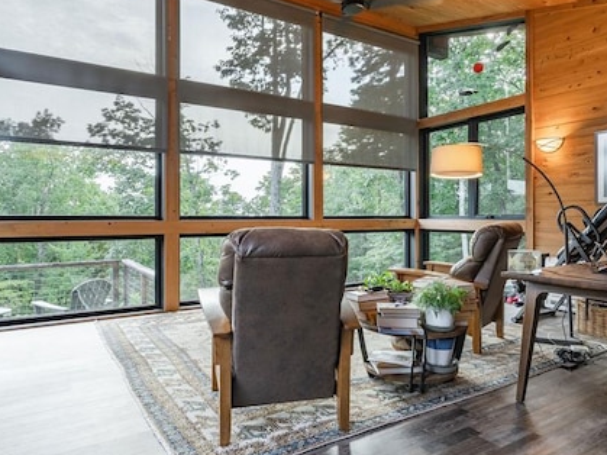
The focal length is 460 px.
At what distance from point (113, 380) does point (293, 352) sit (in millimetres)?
1475

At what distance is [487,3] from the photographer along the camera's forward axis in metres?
5.22

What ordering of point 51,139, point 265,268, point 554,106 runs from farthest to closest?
point 554,106 > point 51,139 > point 265,268

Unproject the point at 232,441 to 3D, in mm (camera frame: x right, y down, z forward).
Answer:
(-323, 977, 2122)

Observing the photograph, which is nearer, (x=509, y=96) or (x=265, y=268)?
(x=265, y=268)

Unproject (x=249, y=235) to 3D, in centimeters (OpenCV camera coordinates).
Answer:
(-23, 3, 198)

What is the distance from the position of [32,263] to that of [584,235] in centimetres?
486

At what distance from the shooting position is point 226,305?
2334mm

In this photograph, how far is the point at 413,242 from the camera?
679 centimetres

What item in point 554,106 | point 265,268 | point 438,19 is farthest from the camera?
point 438,19

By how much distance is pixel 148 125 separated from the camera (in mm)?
4695

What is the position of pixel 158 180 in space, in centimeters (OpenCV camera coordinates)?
(-154, -50, 490)

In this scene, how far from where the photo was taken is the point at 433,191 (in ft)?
21.9

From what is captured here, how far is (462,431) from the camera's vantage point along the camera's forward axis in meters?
2.22

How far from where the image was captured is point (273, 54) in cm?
546

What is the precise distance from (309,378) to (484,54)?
5384 millimetres

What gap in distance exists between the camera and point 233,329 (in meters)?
2.02

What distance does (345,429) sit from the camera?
7.25 feet

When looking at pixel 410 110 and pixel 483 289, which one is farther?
pixel 410 110

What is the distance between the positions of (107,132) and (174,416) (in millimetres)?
3095

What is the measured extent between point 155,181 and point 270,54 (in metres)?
2.05

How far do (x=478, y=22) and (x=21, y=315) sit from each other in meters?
6.17
